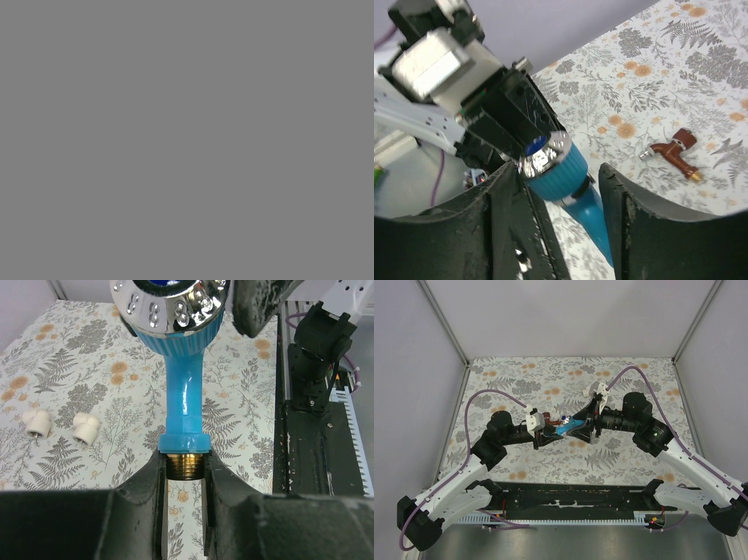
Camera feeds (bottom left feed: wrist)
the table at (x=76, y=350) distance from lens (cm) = 59.4
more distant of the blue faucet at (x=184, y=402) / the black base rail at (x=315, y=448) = black base rail
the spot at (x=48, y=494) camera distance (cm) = 3.4
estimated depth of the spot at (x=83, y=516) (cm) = 3.2
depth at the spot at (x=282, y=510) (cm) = 3.6
